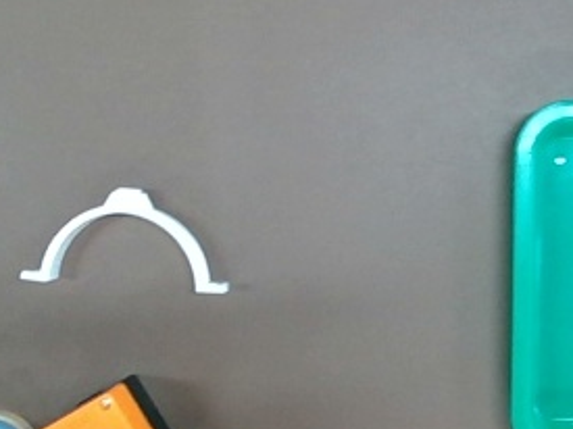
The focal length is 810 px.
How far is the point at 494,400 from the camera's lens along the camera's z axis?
596mm

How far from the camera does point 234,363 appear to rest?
0.619 meters

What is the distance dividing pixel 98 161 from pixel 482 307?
30.6 cm

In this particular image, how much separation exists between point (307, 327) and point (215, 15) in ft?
0.782

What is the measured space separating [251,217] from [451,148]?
0.515ft

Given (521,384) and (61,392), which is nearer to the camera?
(521,384)

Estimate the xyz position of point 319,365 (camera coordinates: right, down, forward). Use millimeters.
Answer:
(26, 116, 611)

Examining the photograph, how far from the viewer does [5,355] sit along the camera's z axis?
639 millimetres

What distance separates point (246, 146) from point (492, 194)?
0.185 meters

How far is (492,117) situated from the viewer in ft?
1.933

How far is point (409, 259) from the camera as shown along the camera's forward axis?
23.63 inches

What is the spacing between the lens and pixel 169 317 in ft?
2.044

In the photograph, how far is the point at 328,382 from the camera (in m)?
0.611

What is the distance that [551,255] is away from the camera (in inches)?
23.12

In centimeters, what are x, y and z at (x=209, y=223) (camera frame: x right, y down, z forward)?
(-5.6, 0.8, 61.7)

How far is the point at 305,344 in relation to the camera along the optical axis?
0.612 m

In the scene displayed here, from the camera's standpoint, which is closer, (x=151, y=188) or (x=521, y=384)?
(x=521, y=384)

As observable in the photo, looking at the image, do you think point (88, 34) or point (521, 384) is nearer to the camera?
point (521, 384)

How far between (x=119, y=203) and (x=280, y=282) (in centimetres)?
13.0

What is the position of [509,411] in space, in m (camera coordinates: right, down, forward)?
(0.171, 0.151, 0.595)

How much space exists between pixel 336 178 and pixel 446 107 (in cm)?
9.6
